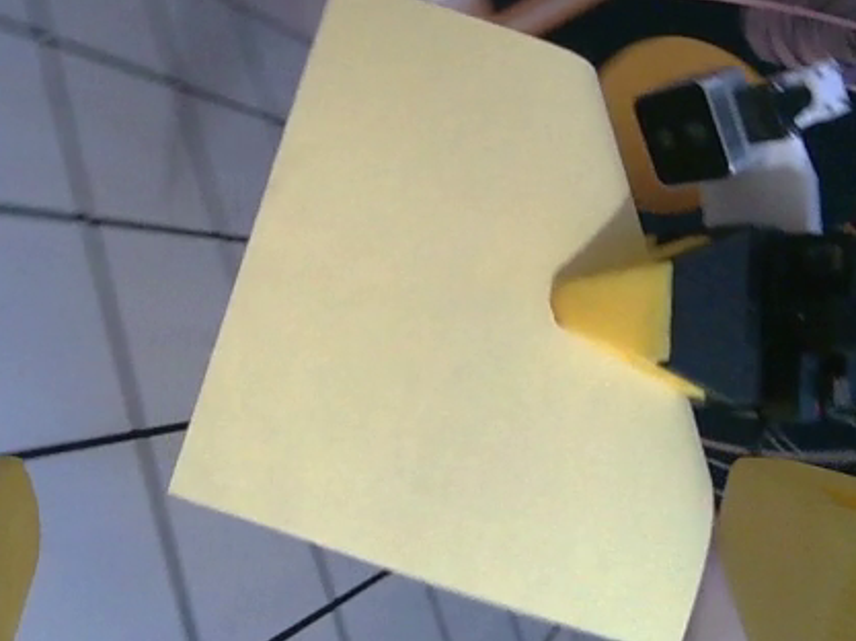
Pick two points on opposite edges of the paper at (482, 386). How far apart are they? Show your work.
Actual size ≈ 18.3 cm
Edge pixels: (420, 577), (587, 65)
Size in pixels = √((587 − 420)² + (577 − 65)²) = 539 px
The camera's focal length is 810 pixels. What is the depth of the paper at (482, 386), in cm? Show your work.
Distance = focal length × actual size / size in pixels = 810 × 18.3 / 539 = 27.5 cm
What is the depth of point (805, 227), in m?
0.302
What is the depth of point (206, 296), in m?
0.423
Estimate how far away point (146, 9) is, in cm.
49.7
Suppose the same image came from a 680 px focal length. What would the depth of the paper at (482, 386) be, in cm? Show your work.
Distance = focal length × actual size / size in pixels = 680 × 18.3 / 539 = 23.1 cm
